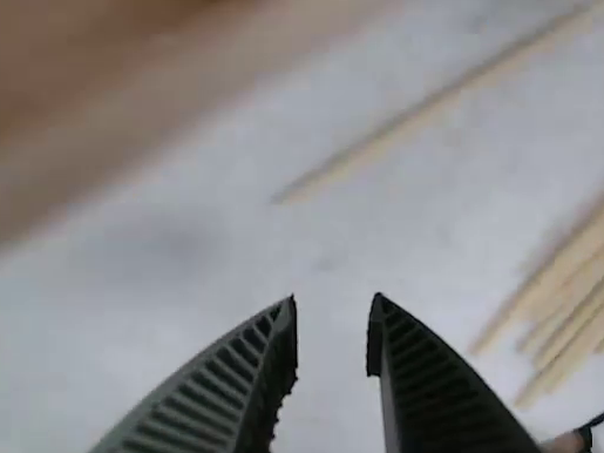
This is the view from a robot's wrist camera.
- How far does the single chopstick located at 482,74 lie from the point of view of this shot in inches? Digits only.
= 7.1
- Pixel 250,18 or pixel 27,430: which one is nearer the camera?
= pixel 250,18
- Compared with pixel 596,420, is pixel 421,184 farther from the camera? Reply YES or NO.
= NO
